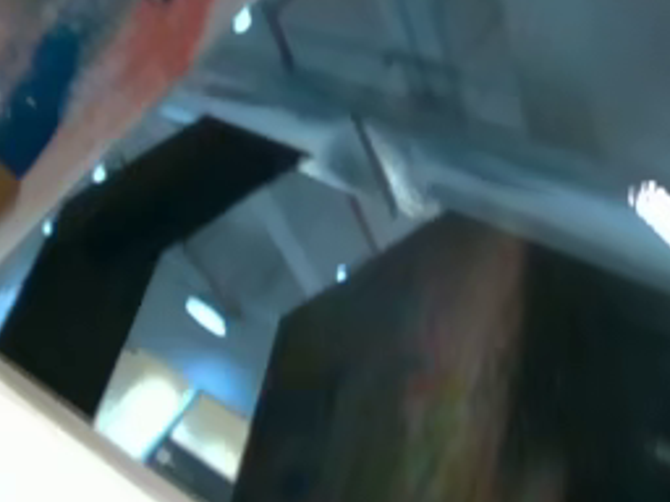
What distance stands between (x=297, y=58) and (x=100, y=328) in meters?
0.94

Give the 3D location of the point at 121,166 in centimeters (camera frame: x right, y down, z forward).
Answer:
(-33.0, -13.3, 134.4)

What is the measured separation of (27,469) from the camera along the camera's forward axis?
3.057 ft

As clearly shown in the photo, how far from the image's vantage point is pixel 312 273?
124.4 cm

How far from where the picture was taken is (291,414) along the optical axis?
113.0 centimetres

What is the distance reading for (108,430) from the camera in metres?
1.05

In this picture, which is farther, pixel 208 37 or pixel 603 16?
pixel 603 16

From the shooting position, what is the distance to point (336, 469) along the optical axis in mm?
1060

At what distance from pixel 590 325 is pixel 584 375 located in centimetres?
8.3

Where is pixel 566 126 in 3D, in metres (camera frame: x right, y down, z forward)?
(0.562, -0.301, 2.017)

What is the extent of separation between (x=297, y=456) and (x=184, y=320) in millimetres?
254

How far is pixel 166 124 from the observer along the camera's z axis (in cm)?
139.6

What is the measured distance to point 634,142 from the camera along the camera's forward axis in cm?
198.8

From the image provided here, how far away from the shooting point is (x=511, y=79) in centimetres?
205.3

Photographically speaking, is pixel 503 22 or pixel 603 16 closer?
pixel 603 16

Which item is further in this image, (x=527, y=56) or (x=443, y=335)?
(x=527, y=56)

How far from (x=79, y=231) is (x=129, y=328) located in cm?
19.5

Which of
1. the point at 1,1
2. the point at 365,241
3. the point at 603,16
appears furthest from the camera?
the point at 603,16

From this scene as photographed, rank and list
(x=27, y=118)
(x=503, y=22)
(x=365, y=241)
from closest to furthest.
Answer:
(x=27, y=118)
(x=365, y=241)
(x=503, y=22)

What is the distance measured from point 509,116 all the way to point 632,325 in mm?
1012

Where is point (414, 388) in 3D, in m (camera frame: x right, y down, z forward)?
(0.107, 0.180, 1.118)

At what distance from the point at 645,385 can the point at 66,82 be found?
0.89m

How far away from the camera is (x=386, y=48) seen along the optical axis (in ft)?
6.52
